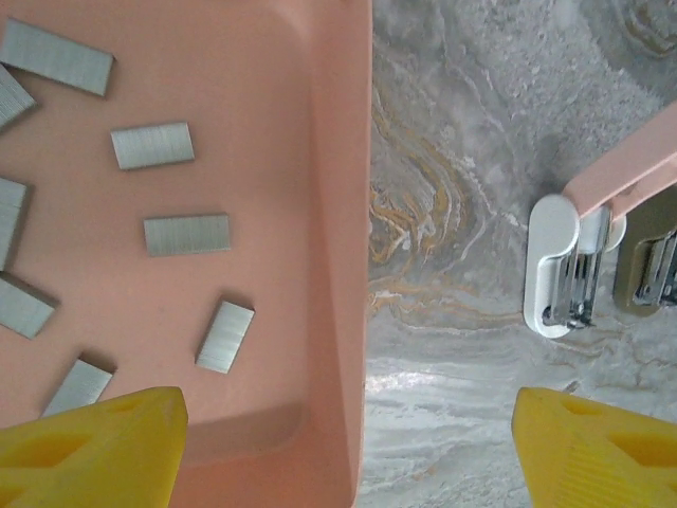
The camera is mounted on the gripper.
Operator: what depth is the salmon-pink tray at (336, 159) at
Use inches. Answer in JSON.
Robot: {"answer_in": 5.1}
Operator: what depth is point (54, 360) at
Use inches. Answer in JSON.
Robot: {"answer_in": 5.4}
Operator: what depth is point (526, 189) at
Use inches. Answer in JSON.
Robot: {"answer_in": 7.2}
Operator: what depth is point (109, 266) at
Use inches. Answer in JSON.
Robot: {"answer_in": 5.3}
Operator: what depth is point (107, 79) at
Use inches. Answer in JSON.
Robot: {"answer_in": 5.0}
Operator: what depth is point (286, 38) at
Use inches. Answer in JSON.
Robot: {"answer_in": 5.6}
